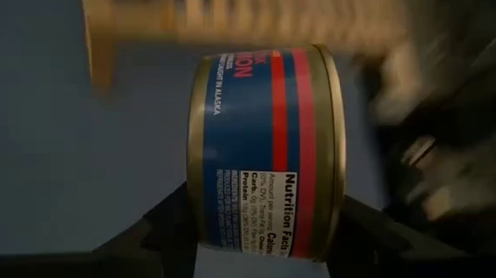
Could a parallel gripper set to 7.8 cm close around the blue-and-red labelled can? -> Yes
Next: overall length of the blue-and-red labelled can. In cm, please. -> 6.5 cm
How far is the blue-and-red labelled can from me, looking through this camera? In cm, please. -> 7.4 cm
